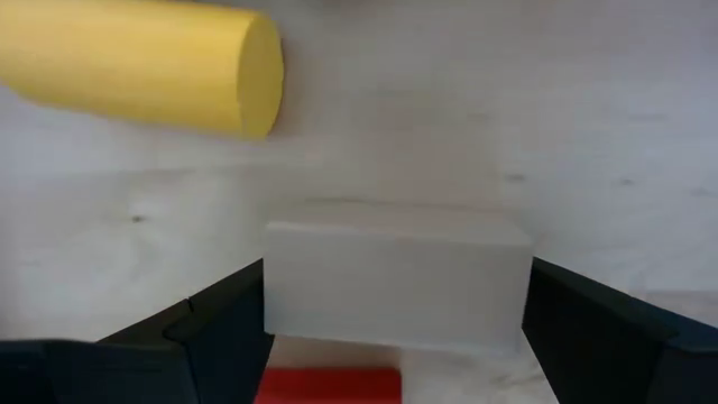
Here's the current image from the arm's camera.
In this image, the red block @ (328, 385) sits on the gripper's left.
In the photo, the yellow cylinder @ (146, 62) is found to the left of the gripper.
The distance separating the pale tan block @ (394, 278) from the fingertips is 2.8 centimetres.
